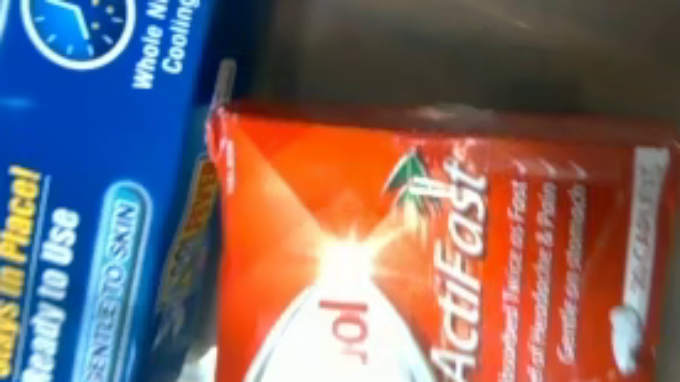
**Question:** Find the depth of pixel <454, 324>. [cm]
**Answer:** Roughly 13.8 cm from the viewpoint.

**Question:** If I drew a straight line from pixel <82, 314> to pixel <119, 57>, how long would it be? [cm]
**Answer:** Around 4.9 cm.

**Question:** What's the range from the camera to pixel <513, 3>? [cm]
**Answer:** I'd say 16.5 cm.

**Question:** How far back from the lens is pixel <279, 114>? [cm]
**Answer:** Looks like 14.8 cm.

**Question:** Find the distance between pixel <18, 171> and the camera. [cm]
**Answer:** I'd say 16.2 cm.

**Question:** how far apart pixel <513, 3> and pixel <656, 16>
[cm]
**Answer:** I get 3.0 cm.

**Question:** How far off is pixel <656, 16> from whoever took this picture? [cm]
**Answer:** About 15.9 cm.

